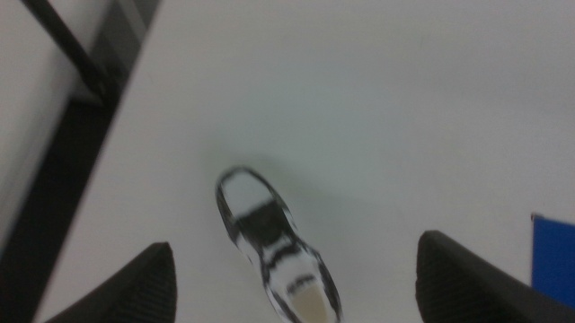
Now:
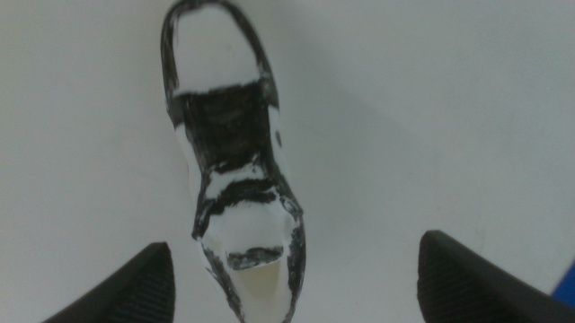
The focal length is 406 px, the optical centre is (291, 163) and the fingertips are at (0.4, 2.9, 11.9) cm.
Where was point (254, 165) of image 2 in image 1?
[283, 236]
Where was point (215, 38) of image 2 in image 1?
[245, 185]
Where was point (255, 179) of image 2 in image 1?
[287, 242]
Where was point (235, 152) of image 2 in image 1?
[272, 235]
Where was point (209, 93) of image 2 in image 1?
[250, 214]
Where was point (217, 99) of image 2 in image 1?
[255, 213]
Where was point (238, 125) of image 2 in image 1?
[269, 221]
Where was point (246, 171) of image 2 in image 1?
[281, 241]
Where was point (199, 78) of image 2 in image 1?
[243, 207]
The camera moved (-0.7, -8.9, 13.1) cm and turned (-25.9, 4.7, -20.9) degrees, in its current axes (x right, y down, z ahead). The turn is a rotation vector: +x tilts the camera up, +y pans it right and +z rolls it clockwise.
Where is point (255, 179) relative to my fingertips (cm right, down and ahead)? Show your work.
Same point in image 1: (287, 242)
Lens distortion: small
Corrected for the turn = (287, 242) rotated by (25.9, -4.7, 20.9) degrees = (259, 46)
Shift in y = 46 - 179 = -133 px
Pixels from centre = 46 - 163 = -117 px
Depth = (focal length * move down - pixels from centre * move ahead) / shift = (406 * (-8.9) - (-117) * 13.1) / (-133) = (-3613.4 - (-1532.7)) / (-133) = -2080.7 / (-133) = 15.6 cm
Right of the camera = (x - centre x) * depth / focal length = (255 - 291) * 15.6 / 406 = -1.4 cm
Down from the camera = (y - centre y) * depth / focal length = (179 - 163) * 15.6 / 406 = 0.6 cm
From the fingertips = (right, down, depth) - fingertips = (-1.4, 0.6, 15.6) - (0.4, 2.9, 11.9) = (-1.8, -2.3, 3.7) cm
If I closed now, would that point be between the fingertips? no
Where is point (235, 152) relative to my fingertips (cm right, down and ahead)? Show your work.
Same point in image 1: (272, 235)
Lens distortion: small
Corrected for the turn = (272, 235) rotated by (25.9, -4.7, 20.9) degrees = (247, 33)
Shift in y = 33 - 152 = -119 px
Pixels from centre = 33 - 163 = -130 px
Depth = (focal length * move down - pixels from centre * move ahead) / shift = (406 * (-8.9) - (-130) * 13.1) / (-119) = (-3613.4 - (-1703)) / (-119) = -1910.4 / (-119) = 16.1 cm
Right of the camera = (x - centre x) * depth / focal length = (235 - 291) * 16.1 / 406 = -2.2 cm
Down from the camera = (y - centre y) * depth / focal length = (152 - 163) * 16.1 / 406 = -0.4 cm
From the fingertips = (right, down, depth) - fingertips = (-2.2, -0.4, 16.1) - (0.4, 2.9, 11.9) = (-2.6, -3.3, 4.2) cm
If I closed now, would that point be between the fingertips? no
